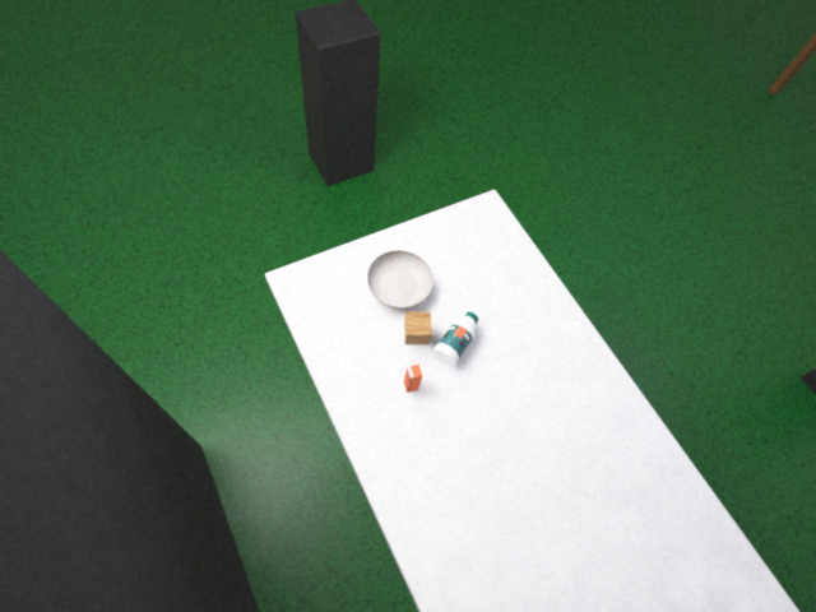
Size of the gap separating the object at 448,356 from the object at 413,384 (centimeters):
6.0
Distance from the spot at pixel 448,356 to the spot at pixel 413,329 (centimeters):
8.3
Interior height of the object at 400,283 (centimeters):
3.3
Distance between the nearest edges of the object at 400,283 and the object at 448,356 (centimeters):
7.4
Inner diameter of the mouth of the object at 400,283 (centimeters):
13.5
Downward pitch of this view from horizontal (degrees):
62
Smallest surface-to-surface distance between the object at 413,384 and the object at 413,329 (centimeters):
7.2
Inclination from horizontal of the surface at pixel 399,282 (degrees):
0
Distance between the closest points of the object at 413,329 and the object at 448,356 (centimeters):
1.6
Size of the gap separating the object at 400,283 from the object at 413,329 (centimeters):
1.8
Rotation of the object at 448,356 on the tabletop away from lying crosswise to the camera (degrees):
56
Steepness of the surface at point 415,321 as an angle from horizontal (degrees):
0
